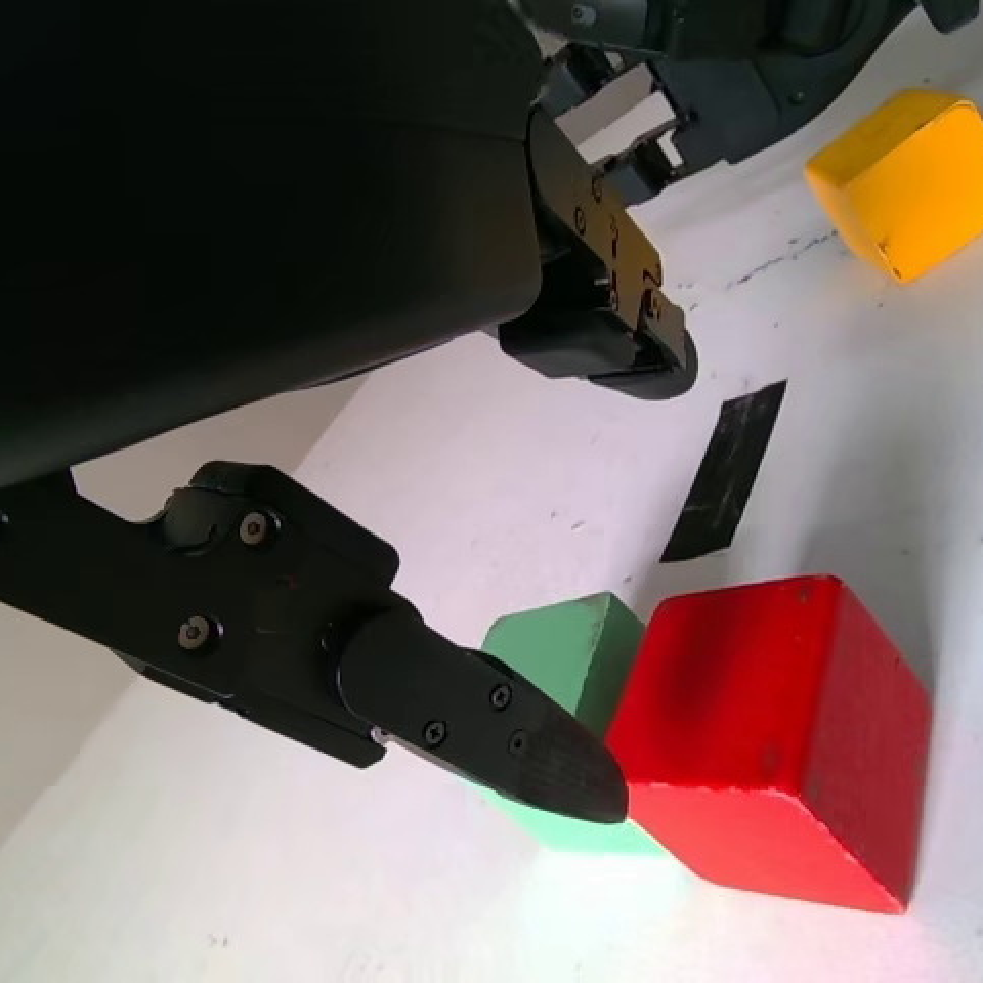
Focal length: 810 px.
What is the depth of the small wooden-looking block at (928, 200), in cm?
27.7
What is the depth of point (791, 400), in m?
0.281
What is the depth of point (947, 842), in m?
0.161
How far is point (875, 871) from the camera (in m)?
0.151
